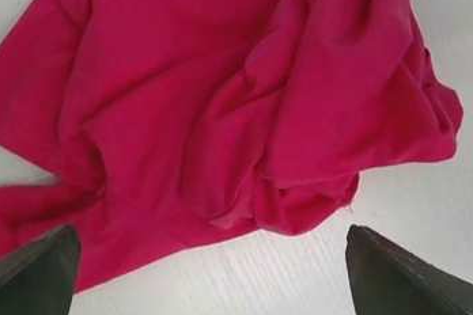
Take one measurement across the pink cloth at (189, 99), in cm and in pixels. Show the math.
True size ≈ 28.6 cm
Endpoints: (4, 147), (421, 39)
Apparent size = √((421 − 4)² + (147 − 39)²) = 431 px
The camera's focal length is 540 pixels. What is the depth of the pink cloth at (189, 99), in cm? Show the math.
Distance = focal length × true size ÷ apparent size = 540 × 28.6 ÷ 431 = 35.8 cm
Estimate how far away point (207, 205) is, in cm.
33.2
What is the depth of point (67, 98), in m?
0.330
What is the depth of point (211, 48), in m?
0.347
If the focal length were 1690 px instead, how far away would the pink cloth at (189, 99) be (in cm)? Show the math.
Distance = focal length × true size ÷ apparent size = 1690 × 28.6 ÷ 431 = 112.1 cm
